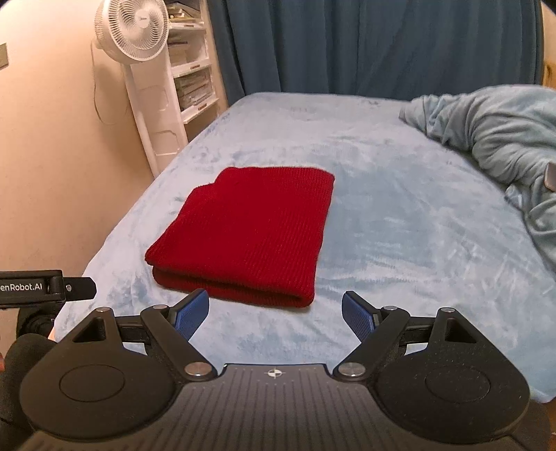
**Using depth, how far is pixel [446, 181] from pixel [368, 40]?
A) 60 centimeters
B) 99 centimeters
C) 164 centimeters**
B

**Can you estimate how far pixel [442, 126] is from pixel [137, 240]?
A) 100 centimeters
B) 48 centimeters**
A

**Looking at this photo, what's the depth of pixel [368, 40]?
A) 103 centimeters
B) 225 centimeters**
A

